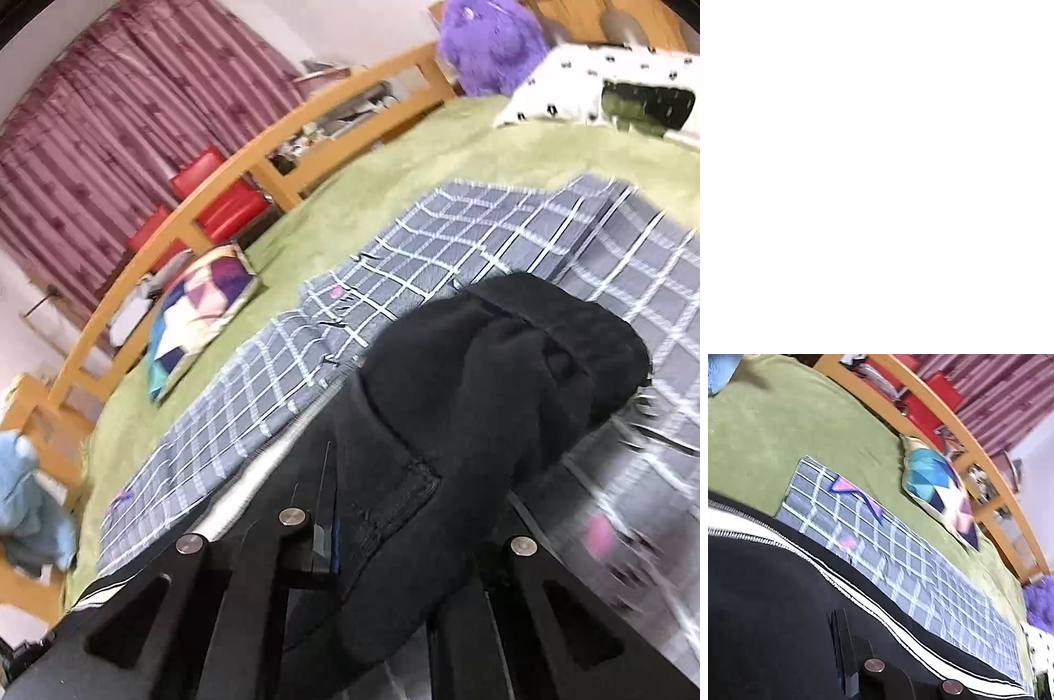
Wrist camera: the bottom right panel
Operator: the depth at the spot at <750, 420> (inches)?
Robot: 14.8 in
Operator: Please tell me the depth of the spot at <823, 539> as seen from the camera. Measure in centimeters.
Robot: 32.0 cm
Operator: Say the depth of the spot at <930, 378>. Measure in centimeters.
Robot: 182.8 cm
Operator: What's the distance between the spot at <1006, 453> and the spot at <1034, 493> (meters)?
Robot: 0.485 m
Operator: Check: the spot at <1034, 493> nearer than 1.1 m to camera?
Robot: no
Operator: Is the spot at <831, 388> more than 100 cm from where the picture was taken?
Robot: no
